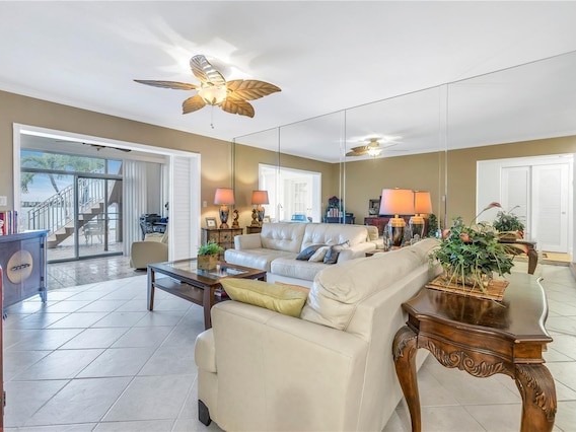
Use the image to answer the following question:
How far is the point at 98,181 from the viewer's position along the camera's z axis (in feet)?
22.5

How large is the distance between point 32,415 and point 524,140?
5.39 metres

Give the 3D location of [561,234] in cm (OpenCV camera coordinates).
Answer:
(301, 21, 312)

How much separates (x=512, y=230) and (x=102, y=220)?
799 centimetres

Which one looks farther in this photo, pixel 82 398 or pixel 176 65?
pixel 176 65

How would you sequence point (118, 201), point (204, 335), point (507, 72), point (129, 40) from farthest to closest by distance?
point (118, 201), point (507, 72), point (129, 40), point (204, 335)

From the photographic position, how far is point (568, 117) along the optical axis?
3183 mm

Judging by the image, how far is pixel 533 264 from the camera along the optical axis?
3.13 meters

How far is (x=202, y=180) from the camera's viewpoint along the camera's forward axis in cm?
553

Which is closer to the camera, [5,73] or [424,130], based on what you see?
[5,73]

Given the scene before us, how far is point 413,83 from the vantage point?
10.7 feet

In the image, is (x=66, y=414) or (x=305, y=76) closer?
(x=66, y=414)

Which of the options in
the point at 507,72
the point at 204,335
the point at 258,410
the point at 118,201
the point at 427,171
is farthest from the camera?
the point at 118,201

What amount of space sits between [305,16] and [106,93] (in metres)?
2.80

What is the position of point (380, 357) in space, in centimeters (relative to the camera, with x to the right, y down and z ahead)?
(41, 63, 126)

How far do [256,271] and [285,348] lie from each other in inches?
76.7

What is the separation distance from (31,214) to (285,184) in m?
5.31

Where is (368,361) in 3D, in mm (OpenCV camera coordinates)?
(318, 574, 1127)

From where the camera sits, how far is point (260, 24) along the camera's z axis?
2226mm

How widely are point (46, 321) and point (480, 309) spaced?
12.4 feet

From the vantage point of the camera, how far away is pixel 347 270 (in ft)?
4.24

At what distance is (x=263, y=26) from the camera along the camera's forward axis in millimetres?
2249

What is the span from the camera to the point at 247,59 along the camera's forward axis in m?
2.73
